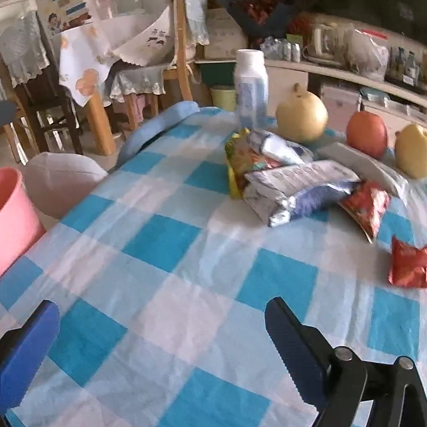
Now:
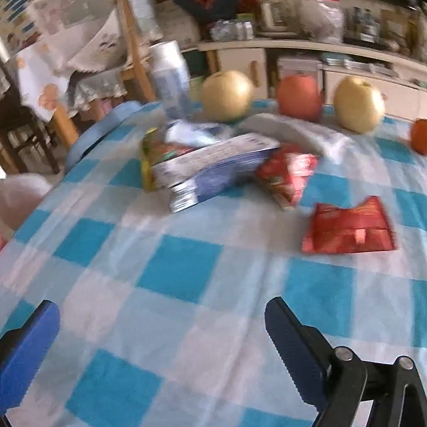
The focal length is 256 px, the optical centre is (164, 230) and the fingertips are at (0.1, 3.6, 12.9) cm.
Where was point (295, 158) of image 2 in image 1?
[377, 194]
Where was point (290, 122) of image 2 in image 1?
[366, 157]
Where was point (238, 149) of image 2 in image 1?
[324, 174]
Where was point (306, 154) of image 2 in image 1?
[383, 192]
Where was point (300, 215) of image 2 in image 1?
[379, 248]
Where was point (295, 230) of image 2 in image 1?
[378, 262]
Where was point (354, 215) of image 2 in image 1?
[425, 256]
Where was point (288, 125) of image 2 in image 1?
[368, 160]
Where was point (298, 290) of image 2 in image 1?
[382, 318]
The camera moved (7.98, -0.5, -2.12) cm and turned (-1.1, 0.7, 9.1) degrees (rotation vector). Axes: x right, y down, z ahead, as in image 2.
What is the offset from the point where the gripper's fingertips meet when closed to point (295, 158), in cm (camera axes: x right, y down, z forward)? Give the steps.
In image 1: (377, 194)
Lens distortion: too large to triangulate
Estimated depth: about 21.2 cm
Right of the camera: about 12.3 cm
Down from the camera: about -6.8 cm
From the fingertips = (right, down, depth) - fingertips = (12.3, -6.8, 21.2) - (0.1, 3.6, 12.9) = (12.2, -10.4, 8.3) cm
If I closed now, would that point be between the fingertips? no
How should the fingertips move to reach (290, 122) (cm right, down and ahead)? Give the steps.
In image 1: (366, 157)
Lens distortion: too large to triangulate
Estimated depth: about 25.8 cm
Right of the camera: about 15.0 cm
Down from the camera: about -12.9 cm
From the fingertips = (right, down, depth) - fingertips = (15.0, -12.9, 25.8) - (0.1, 3.6, 12.9) = (14.9, -16.5, 12.9) cm
If I closed now, would that point be between the fingertips? no
